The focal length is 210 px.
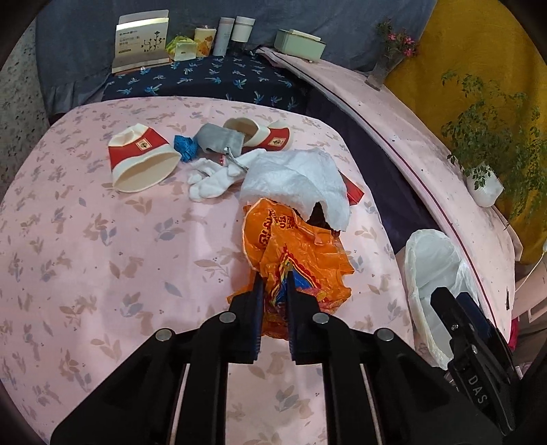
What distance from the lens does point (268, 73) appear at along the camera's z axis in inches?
25.65

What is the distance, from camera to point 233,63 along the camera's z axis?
2.087 ft

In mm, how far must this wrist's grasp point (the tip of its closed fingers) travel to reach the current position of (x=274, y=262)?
22

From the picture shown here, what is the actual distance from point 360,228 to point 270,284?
0.685ft

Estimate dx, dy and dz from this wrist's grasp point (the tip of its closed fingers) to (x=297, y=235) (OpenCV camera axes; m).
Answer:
(0.017, -0.025, 0.023)

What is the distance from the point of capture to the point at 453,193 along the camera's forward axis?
1.412ft

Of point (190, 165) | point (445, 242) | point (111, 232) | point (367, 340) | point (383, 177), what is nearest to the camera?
point (367, 340)

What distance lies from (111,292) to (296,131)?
38.3 centimetres

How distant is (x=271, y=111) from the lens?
1.278 feet

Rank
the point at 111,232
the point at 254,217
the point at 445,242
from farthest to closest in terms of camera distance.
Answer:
the point at 445,242
the point at 111,232
the point at 254,217

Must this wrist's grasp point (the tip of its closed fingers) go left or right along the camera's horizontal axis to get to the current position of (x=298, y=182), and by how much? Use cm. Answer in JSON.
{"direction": "right", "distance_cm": 2.2}

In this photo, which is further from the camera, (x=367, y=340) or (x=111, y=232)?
(x=111, y=232)

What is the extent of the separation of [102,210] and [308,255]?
8.93 inches

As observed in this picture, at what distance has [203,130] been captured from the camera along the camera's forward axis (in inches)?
9.70

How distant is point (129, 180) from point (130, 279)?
0.349 feet

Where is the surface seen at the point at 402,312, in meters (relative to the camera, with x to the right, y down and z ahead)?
(0.165, 0.115, 0.216)

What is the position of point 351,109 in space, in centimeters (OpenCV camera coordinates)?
(21.2, -30.7, 48.8)

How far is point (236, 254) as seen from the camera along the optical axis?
0.207 metres

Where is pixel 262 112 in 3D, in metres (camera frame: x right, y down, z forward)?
(-0.023, -0.216, 0.376)

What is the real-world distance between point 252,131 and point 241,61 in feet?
2.396

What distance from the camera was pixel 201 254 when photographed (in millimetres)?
197

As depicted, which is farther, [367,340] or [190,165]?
[190,165]

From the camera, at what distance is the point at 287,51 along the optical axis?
65.3 centimetres

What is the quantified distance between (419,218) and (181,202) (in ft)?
1.947

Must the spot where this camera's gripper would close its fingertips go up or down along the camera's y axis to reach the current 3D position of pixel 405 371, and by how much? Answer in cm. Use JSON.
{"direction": "down", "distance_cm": 1.6}

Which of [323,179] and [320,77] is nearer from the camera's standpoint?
[323,179]

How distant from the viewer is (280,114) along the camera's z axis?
0.392 meters
